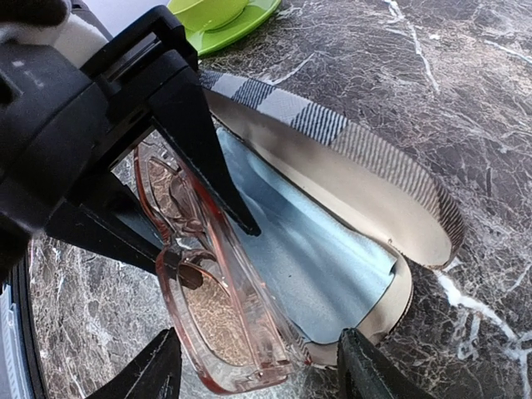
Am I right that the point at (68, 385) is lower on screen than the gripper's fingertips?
Yes.
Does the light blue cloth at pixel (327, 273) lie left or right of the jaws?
Right, judging by the image.
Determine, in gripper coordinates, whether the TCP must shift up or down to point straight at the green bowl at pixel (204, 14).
The gripper should go up.
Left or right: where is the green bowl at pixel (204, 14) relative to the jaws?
For the green bowl at pixel (204, 14), it's left.
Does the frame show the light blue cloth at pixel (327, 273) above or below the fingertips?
In the frame, the light blue cloth at pixel (327, 273) is above the fingertips.
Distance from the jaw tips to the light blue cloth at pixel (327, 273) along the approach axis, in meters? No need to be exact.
Roughly 0.04 meters ahead of the tips.
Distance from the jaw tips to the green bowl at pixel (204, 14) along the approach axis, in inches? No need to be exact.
10 inches ahead.
